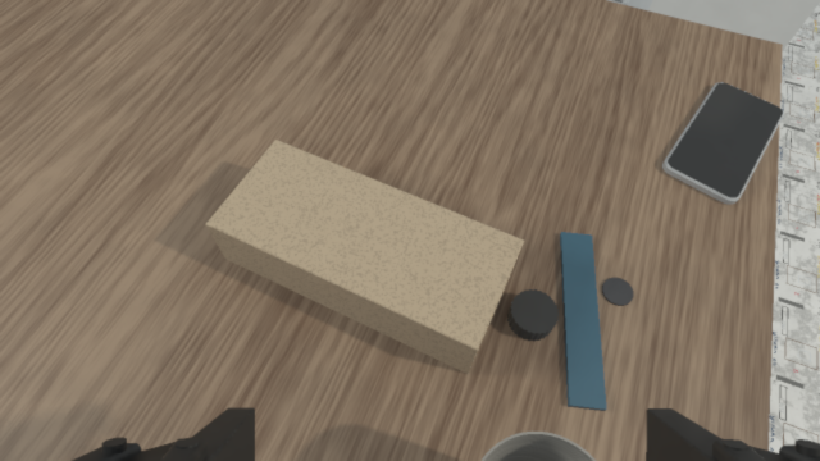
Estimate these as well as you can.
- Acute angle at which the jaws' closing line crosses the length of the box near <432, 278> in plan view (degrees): 26
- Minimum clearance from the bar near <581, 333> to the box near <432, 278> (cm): 4.0
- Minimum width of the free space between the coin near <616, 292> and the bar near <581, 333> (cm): 0.6
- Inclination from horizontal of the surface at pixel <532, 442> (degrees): 84
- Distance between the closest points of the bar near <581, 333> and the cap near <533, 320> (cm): 0.8
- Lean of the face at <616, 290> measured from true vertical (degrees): 90
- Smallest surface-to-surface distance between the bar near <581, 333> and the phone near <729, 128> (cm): 10.7
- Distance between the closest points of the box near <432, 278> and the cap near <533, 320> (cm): 0.9
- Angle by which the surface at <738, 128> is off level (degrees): 0
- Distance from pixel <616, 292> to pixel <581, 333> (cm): 5.0
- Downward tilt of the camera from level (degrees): 58
